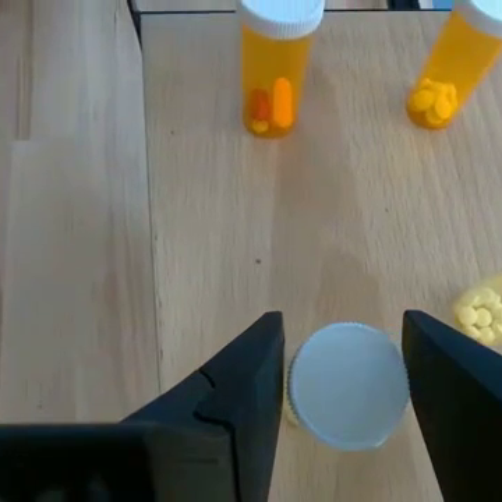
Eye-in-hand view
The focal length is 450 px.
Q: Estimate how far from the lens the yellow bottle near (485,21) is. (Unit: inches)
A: 6 in
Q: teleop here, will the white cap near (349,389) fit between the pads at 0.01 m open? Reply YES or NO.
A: NO
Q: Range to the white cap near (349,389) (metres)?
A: 0.09 m
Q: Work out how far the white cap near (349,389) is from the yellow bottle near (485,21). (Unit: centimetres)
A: 13 cm
